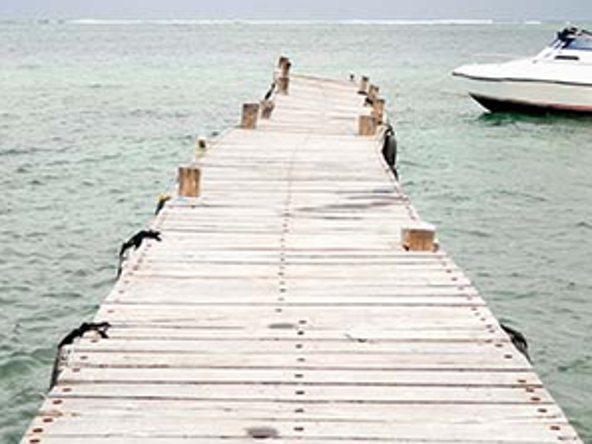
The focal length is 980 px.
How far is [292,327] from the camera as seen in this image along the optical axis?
7.81 m

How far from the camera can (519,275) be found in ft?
52.8

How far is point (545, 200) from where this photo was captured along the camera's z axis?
75.9 ft

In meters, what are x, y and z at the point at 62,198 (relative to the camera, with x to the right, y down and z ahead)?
(-5.38, -0.53, 23.29)

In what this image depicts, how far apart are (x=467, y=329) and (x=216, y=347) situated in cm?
200

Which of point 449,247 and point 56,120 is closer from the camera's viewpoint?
point 449,247

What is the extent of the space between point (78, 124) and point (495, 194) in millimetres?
21936

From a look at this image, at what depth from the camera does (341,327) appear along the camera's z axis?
25.6 ft

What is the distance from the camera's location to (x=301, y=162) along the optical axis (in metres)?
16.5

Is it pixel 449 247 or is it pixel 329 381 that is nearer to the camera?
pixel 329 381

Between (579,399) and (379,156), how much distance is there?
7.64 meters

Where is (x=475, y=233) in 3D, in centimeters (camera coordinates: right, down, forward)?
(363, 25, 1942)

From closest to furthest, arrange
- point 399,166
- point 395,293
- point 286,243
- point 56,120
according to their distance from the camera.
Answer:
1. point 395,293
2. point 286,243
3. point 399,166
4. point 56,120

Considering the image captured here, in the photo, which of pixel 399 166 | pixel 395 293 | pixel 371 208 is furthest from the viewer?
pixel 399 166

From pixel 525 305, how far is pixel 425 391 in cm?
823

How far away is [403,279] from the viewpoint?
9.27 meters

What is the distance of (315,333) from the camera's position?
25.1 ft

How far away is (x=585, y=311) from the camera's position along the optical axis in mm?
13913

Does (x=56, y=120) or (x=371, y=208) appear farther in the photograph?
(x=56, y=120)

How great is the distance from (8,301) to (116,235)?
4.63 meters

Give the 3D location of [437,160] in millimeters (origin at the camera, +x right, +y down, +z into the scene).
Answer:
(4402, -1888, 29972)

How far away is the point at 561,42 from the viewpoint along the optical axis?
129 feet

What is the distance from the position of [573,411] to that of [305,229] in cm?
367
